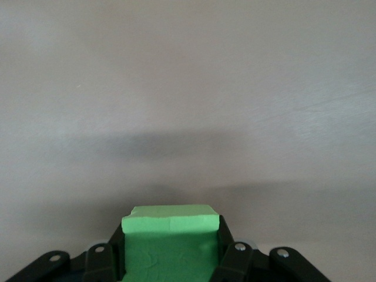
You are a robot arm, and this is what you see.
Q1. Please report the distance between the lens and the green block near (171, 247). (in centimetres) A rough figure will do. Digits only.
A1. 13

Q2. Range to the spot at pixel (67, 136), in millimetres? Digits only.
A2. 289

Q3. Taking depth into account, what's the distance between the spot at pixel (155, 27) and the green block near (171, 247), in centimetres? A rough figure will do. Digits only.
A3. 23

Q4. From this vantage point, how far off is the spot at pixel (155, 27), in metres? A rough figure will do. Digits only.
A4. 0.26

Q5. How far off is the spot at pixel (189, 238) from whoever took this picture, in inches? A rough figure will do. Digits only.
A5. 5

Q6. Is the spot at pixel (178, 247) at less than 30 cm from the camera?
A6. yes

